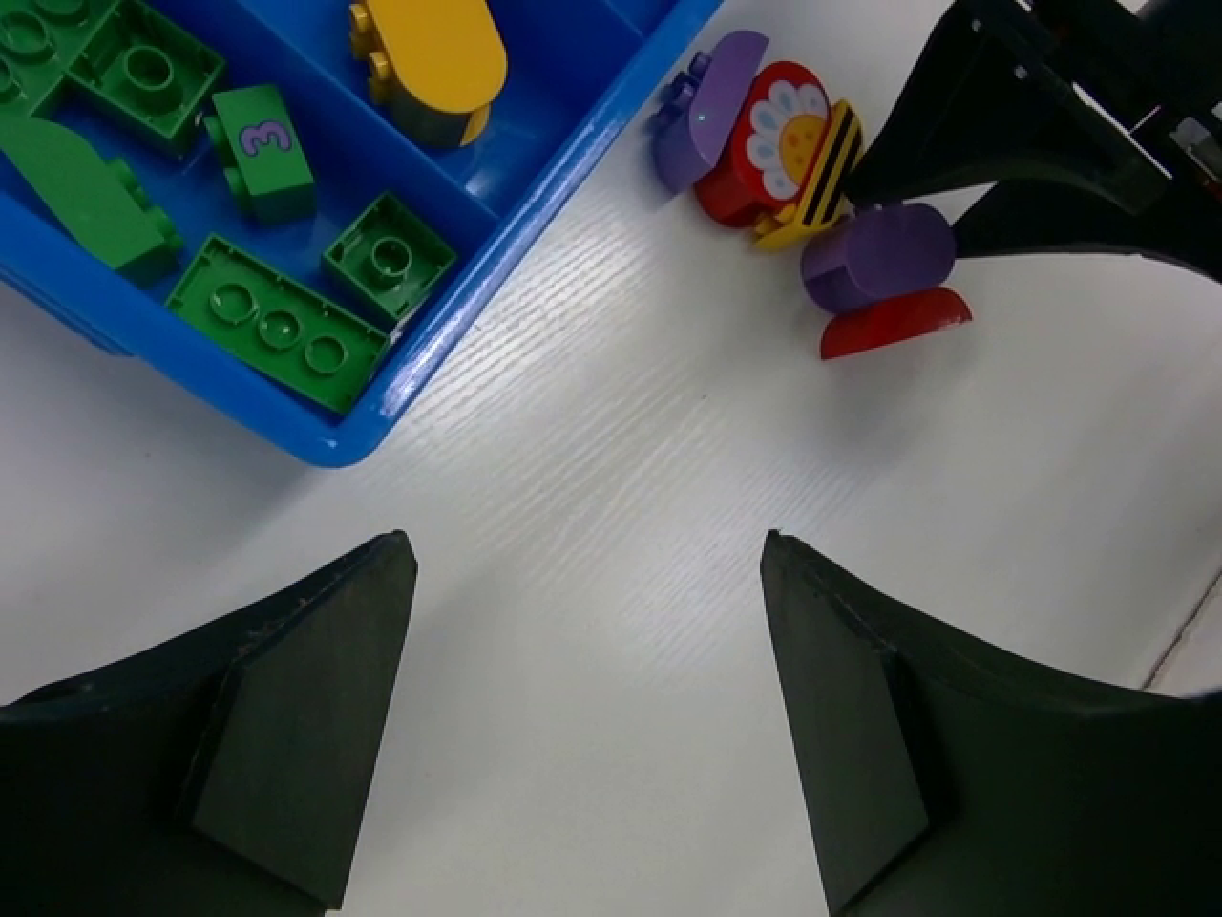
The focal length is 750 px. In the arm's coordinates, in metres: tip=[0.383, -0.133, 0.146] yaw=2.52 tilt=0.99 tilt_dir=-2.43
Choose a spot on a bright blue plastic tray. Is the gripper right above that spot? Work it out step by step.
Bright blue plastic tray: pixel (587, 58)
Spot straight below the gripper: (469, 536)
Offset right in the image: about 0.033 m
Offset up in the image: about 0.170 m
Image right, in the arm's axes = (cos(yaw), sin(yaw)) = (cos(2.52), sin(2.52)) = (-0.813, 0.582)
Image up, in the arm's axes = (-sin(yaw), cos(yaw)) = (-0.582, -0.813)
Move = offset right * image right + offset up * image up = 0.033 * (-0.813, 0.582) + 0.170 * (-0.582, -0.813) = (-0.126, -0.119) m
Goal = tip + move = (0.383, -0.133) + (-0.126, -0.119) = (0.257, -0.252) m
Distance to move = sqrt((-0.126)^2 + (-0.119)^2) = 0.173 m
Lined up (within 0.02 m)? 0.173 >= 0.02, so no
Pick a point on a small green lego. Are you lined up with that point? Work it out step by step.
Small green lego: pixel (270, 176)
Spot straight below the gripper: (469, 536)
Offset right in the image: about -0.069 m
Offset up in the image: about 0.110 m
Image right, in the arm's axes = (cos(yaw), sin(yaw)) = (cos(2.52), sin(2.52)) = (-0.813, 0.582)
Image up, in the arm's axes = (-sin(yaw), cos(yaw)) = (-0.582, -0.813)
Move = offset right * image right + offset up * image up = -0.069 * (-0.813, 0.582) + 0.110 * (-0.582, -0.813) = (-0.008, -0.130) m
Goal = tip + move = (0.383, -0.133) + (-0.008, -0.130) = (0.375, -0.263) m
Distance to move = sqrt((-0.008)^2 + (-0.130)^2) = 0.130 m
Lined up (within 0.02 m)? 0.130 >= 0.02, so no
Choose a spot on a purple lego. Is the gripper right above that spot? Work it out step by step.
Purple lego: pixel (888, 253)
Spot straight below the gripper: (469, 536)
Offset right in the image: about 0.174 m
Offset up in the image: about 0.120 m
Image right, in the arm's axes = (cos(yaw), sin(yaw)) = (cos(2.52), sin(2.52)) = (-0.813, 0.582)
Image up, in the arm's axes = (-sin(yaw), cos(yaw)) = (-0.582, -0.813)
Move = offset right * image right + offset up * image up = 0.174 * (-0.813, 0.582) + 0.120 * (-0.582, -0.813) = (-0.211, 0.004) m
Goal = tip + move = (0.383, -0.133) + (-0.211, 0.004) = (0.172, -0.129) m
Distance to move = sqrt((-0.211)^2 + 0.004^2) = 0.211 m
Lined up (within 0.02 m)? 0.211 >= 0.02, so no
